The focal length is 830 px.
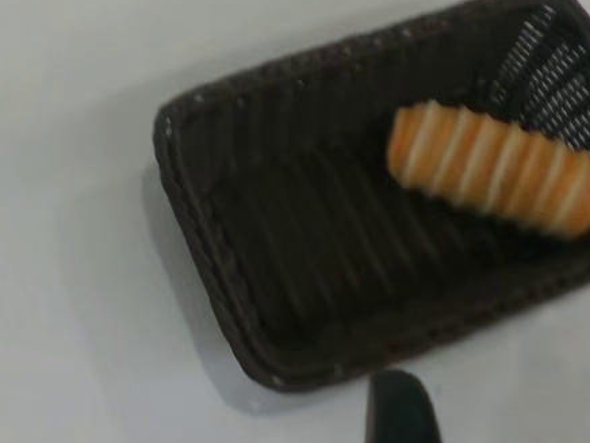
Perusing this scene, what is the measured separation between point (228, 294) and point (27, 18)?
1.000ft

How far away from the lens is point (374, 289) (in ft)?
1.884

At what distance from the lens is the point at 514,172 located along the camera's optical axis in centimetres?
55.3

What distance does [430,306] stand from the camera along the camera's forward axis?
53.8 centimetres

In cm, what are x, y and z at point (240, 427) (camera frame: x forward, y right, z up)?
(54.6, -3.6, -13.7)

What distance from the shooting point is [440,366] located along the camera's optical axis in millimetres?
581

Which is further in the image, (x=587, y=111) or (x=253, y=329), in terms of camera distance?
(x=587, y=111)

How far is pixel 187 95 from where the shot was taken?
1.672ft

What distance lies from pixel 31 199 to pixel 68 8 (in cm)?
16.1

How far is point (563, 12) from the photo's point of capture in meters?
0.570

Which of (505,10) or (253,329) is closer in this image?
(253,329)

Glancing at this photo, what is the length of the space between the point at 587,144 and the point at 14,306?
405mm

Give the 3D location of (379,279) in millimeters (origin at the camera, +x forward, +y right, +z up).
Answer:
(578, 59, -41)

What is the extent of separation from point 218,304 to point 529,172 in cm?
22.6

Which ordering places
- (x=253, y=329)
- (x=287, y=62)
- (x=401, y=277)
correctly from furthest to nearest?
(x=401, y=277), (x=287, y=62), (x=253, y=329)

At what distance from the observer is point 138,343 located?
21.91 inches

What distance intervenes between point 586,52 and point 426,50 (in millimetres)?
104

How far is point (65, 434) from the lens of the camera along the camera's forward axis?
0.529m

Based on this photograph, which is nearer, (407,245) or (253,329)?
(253,329)

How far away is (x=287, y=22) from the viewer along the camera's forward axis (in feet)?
2.179

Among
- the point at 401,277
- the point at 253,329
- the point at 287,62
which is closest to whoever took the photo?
the point at 253,329

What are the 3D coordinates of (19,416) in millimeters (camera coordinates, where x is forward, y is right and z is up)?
(529, -178, -126)

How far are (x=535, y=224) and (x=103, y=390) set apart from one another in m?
0.309
